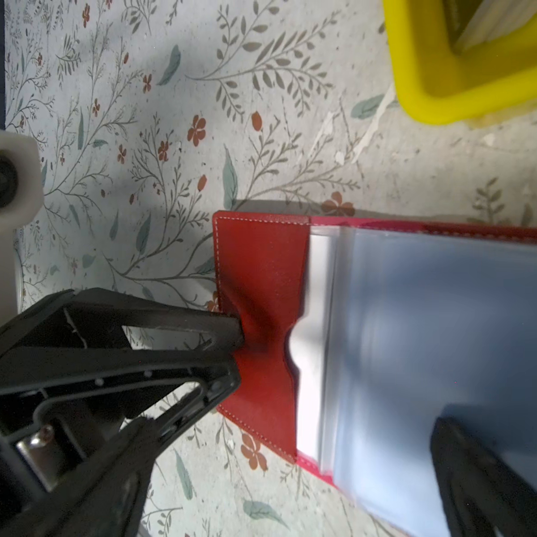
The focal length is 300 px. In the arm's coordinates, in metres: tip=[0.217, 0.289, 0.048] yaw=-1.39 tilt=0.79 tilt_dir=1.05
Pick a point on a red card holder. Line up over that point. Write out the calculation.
Red card holder: pixel (261, 243)
Where the gripper would land: (340, 399)
Offset right in the picture ≈ -0.039 m
Offset up in the picture ≈ 0.060 m
Picture right, in the arm's axes = (cos(yaw), sin(yaw)) = (cos(-1.39), sin(-1.39)) = (0.180, -0.984)
Picture up, in the arm's axes = (-sin(yaw), cos(yaw)) = (0.984, 0.180)
Move = offset right × picture right + offset up × picture up = -0.039 × (0.180, -0.984) + 0.060 × (0.984, 0.180) = (0.052, 0.049) m
Goal = tip + move = (0.217, 0.289) + (0.052, 0.049) = (0.269, 0.338) m
Length of the move = √(0.052² + 0.049²) = 0.071 m
Lined up before the move (within 0.02 m)? 0.071 ≥ 0.02, so no
